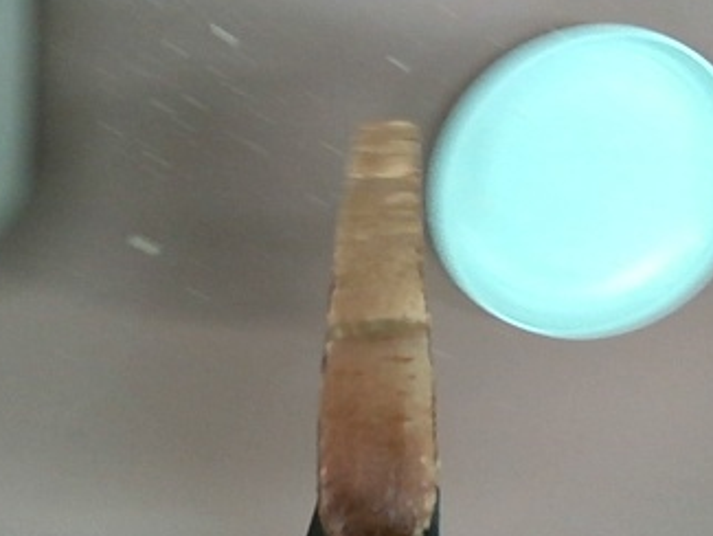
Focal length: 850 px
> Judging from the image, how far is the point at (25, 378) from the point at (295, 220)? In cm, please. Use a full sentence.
The distance of the point at (25, 378) from the point at (295, 220) is about 19.7 cm.
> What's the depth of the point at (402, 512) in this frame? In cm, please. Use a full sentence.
The point at (402, 512) appears at a camera distance of 13.0 cm.
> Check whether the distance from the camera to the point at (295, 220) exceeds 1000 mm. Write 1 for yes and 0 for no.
0
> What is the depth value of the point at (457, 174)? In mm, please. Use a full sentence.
From where the picture was taken, the point at (457, 174) is about 502 mm away.
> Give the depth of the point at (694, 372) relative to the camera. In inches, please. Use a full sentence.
From where the picture was taken, the point at (694, 372) is about 23.5 in away.
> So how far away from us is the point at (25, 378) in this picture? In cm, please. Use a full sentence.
The distance from the camera to the point at (25, 378) is 55.3 cm.
